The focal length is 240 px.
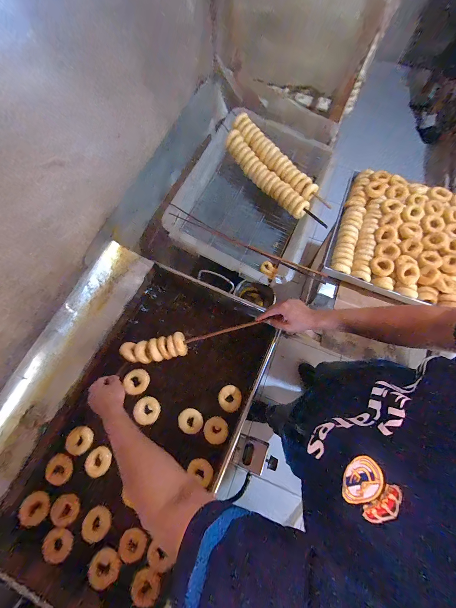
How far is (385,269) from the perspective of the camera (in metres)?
0.855

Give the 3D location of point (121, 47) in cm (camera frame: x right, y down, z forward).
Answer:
(-29.4, -70.9, 67.4)

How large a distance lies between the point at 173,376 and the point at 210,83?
112.5 centimetres

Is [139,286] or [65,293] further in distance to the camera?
[139,286]

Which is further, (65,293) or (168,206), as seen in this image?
(168,206)

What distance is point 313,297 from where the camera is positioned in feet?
3.156

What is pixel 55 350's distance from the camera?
2.292 feet

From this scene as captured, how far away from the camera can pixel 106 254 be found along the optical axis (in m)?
0.774

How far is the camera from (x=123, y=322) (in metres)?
0.813

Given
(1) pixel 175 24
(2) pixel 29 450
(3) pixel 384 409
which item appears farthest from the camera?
(1) pixel 175 24

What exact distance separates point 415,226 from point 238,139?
749 millimetres

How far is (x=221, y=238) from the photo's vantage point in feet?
3.026

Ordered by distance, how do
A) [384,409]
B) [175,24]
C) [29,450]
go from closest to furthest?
[384,409] → [29,450] → [175,24]

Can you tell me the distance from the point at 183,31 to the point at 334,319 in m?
1.023

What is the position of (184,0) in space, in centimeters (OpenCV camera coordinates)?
(-13.1, -90.1, 72.6)

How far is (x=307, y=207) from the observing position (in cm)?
91.7

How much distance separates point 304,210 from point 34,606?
1.303 m

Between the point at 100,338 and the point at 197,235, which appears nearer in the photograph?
the point at 100,338

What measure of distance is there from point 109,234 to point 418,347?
863 millimetres

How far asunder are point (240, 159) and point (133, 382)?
36.11 inches

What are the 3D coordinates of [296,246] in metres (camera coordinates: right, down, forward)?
(0.277, -0.231, 0.984)

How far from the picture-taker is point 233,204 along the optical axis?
1011 mm

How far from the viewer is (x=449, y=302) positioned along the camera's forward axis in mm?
818
